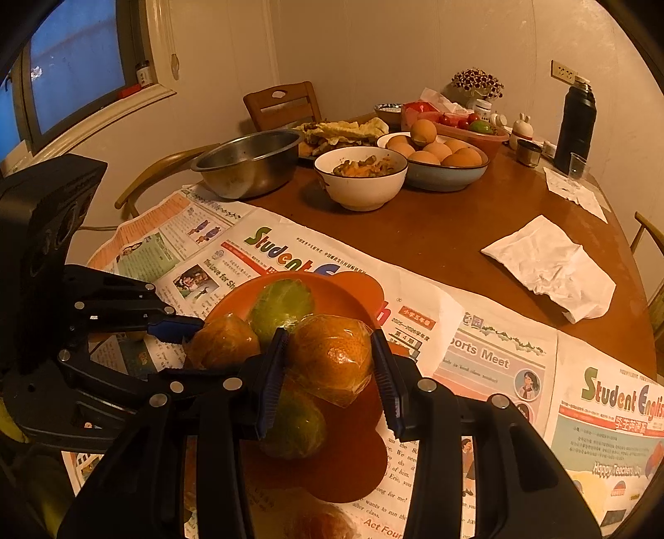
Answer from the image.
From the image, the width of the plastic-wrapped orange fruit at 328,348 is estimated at 36 mm.
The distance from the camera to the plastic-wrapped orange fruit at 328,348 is 96 mm.
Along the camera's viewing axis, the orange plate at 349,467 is 100 mm out.
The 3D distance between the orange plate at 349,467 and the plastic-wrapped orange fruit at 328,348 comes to 68 mm.
